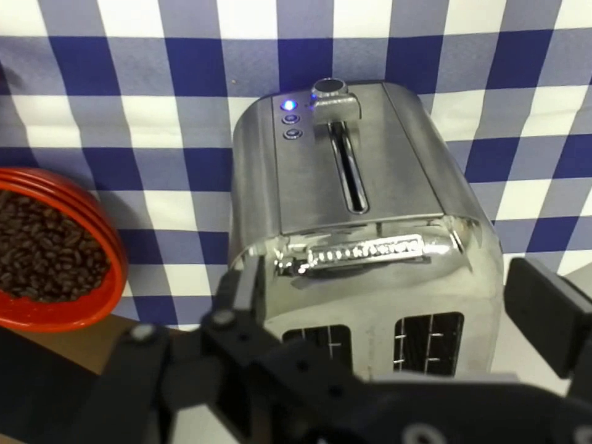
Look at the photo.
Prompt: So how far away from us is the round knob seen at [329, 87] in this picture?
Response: Looks like 29.6 centimeters.

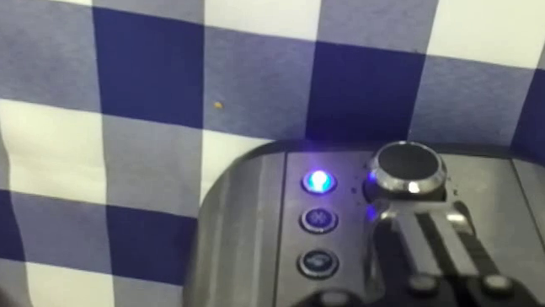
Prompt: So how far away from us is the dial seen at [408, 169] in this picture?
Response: Looks like 19.0 centimeters.

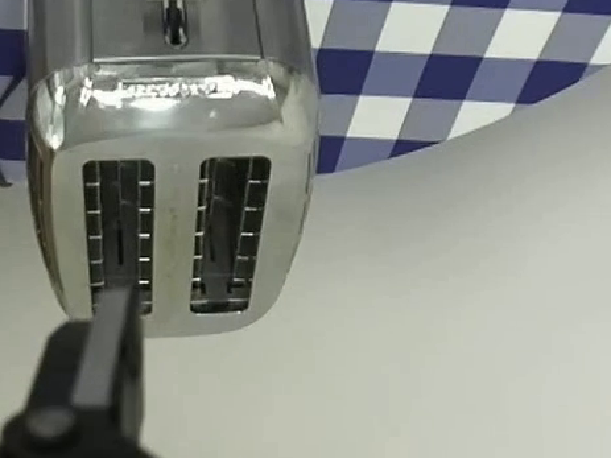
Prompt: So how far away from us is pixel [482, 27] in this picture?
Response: Looks like 67.1 centimeters.

